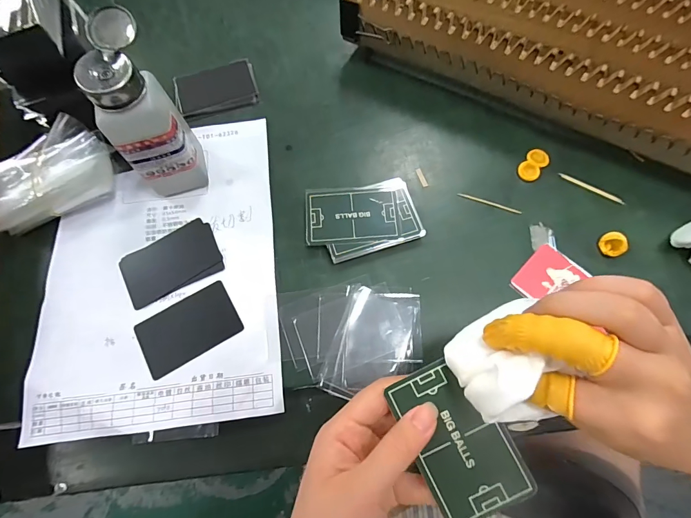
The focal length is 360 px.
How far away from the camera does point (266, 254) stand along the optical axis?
33.3 cm

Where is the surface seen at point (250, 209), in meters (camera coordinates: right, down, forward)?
(-0.093, -0.049, 0.352)

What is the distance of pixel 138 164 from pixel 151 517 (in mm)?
1023

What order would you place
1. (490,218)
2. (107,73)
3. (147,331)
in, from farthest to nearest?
(490,218) > (147,331) > (107,73)

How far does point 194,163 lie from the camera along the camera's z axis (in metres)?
0.330

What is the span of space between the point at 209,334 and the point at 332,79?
302 mm

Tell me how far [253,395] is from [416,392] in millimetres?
147

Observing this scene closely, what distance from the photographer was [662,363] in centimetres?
16.2

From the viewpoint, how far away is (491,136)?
0.375m

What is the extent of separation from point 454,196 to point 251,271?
20.8 cm

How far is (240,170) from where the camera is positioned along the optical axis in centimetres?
36.7

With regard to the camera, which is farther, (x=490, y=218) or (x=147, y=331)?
(x=490, y=218)

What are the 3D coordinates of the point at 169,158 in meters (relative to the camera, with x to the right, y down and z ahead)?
(-0.153, -0.088, 0.312)

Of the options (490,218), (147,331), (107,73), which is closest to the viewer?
(107,73)

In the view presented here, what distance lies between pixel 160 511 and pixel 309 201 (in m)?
1.028

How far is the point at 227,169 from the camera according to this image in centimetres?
36.9

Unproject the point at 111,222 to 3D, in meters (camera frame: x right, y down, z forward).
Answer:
(-0.227, -0.035, 0.349)

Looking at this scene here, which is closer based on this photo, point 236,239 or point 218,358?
point 218,358

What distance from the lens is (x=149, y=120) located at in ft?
0.918

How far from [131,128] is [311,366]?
0.780 feet

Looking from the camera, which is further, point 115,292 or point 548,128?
point 548,128

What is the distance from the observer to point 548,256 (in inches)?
13.06

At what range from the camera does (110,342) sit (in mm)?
308
